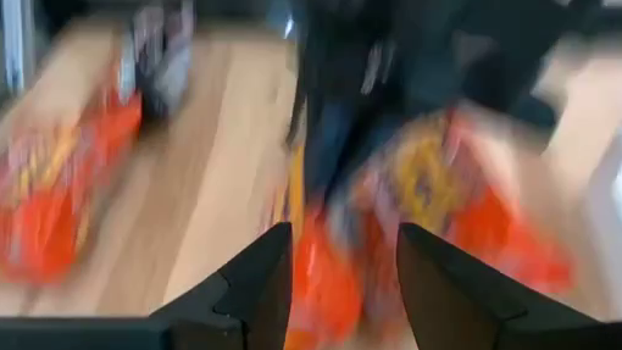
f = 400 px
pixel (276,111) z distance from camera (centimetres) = 37.8
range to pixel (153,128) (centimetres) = 36.9
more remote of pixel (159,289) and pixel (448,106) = pixel (159,289)
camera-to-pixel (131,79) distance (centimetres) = 33.2
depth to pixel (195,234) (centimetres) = 30.3
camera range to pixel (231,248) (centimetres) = 29.5
